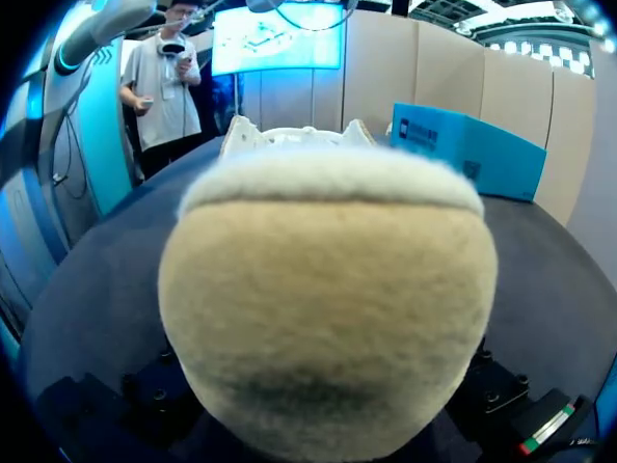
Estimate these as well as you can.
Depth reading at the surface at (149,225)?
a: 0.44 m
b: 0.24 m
b

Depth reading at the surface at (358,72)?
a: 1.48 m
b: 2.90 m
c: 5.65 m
a

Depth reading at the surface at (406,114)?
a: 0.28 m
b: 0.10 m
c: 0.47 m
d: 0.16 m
c

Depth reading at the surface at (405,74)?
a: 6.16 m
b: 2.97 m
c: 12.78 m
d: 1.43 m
d

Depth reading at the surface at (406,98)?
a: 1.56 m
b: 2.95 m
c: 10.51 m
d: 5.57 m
a

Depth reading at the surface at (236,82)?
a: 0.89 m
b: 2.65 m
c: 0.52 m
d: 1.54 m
d

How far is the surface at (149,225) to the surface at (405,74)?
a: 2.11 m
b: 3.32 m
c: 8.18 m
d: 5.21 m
a

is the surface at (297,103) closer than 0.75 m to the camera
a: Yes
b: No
b

